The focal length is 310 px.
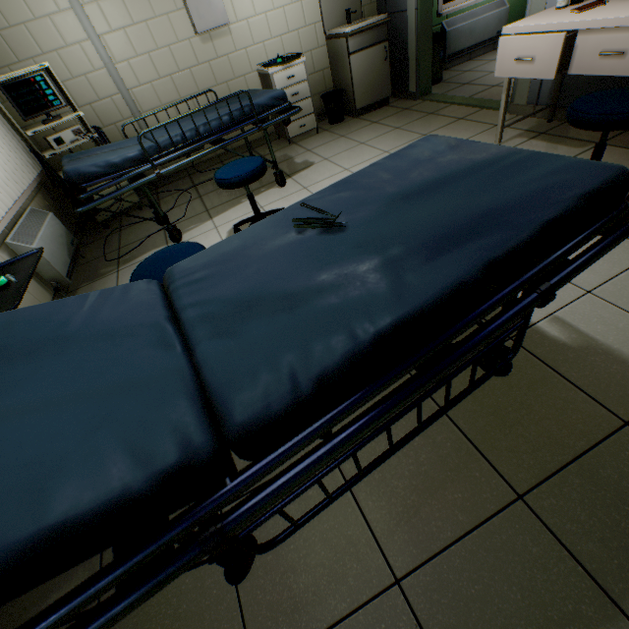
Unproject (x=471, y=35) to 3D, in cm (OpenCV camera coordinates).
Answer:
(246, -438, 494)

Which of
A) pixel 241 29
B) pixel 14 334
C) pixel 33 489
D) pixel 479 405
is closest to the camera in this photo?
pixel 33 489

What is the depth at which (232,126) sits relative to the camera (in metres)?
2.77

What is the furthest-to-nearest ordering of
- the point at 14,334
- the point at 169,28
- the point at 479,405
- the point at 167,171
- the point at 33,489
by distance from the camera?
the point at 169,28 → the point at 167,171 → the point at 479,405 → the point at 14,334 → the point at 33,489

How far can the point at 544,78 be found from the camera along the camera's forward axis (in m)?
2.19

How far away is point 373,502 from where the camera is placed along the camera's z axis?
46.1 inches

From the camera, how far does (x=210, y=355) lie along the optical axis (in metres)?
0.73

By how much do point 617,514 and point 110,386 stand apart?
4.94 feet

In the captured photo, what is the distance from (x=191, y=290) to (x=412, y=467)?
1040mm

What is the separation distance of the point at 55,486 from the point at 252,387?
1.14 feet

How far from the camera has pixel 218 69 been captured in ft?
13.1

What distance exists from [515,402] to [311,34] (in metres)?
5.09

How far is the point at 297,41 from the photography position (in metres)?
4.17

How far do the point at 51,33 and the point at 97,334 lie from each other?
14.5ft

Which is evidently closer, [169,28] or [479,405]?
[479,405]

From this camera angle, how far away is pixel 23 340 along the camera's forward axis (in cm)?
80

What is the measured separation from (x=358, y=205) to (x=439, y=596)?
4.12 feet

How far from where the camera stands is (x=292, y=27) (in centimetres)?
406

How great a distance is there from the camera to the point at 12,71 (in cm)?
331

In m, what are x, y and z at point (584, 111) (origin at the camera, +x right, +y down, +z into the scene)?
(1.47, -1.11, 1.71)

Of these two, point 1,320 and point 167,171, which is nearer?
point 1,320

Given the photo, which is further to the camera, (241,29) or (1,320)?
(241,29)

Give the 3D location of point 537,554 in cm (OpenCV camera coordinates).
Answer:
(69, 74, 97)
